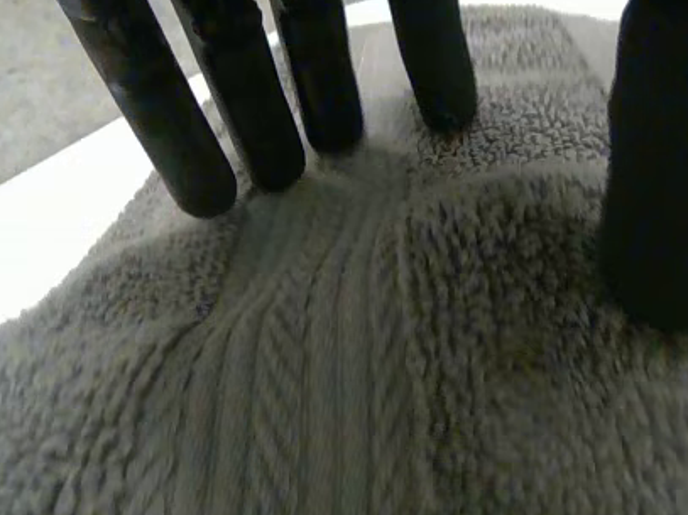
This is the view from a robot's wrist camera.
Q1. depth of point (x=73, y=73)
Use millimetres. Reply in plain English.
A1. It's about 697 mm away.

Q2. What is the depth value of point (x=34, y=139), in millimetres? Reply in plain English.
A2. It's roughly 675 mm from the lens.

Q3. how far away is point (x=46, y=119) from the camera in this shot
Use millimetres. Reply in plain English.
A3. The depth is 683 mm.

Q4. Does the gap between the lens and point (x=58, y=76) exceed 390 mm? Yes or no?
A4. yes

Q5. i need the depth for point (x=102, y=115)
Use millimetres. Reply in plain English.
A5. The camera is 720 mm from point (x=102, y=115).

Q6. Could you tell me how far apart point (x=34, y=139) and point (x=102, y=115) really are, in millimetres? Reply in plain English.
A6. approx 74 mm

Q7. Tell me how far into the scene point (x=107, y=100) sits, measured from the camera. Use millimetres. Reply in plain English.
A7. Approximately 722 mm.

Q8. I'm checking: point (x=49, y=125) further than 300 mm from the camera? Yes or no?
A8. yes

